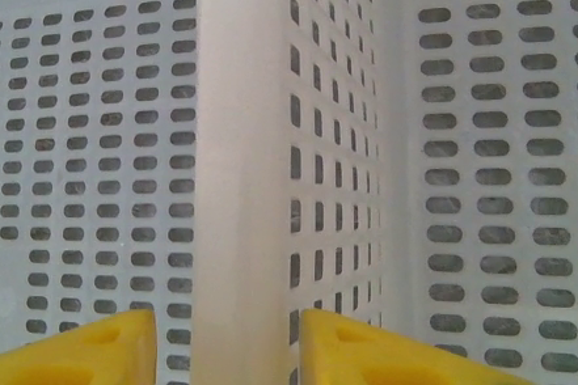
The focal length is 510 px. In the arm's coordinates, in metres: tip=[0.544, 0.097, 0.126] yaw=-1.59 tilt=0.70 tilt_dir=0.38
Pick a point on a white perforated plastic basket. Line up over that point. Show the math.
White perforated plastic basket: at (387, 18)
Where the gripper would land: (227, 332)
Error right in the picture ≈ 0.031 m
Error up in the picture ≈ 0.097 m
Picture right, in the arm's axes = (cos(yaw), sin(yaw)) = (cos(-1.59), sin(-1.59)) = (-0.019, -1.000)
Picture up, in the arm's axes = (-sin(yaw), cos(yaw)) = (1.000, -0.019)
Move = error right * picture right + error up * picture up = 0.031 * (-0.019, -1.000) + 0.097 * (1.000, -0.019) = (0.096, -0.033) m
New position = tip + move = (0.544, 0.097) + (0.096, -0.033) = (0.640, 0.064) m
Distance to move = sqrt(0.096^2 + (-0.033)^2) = 0.102 m
Lined up to begin with (within 0.02 m)? 0.102 >= 0.02, so no
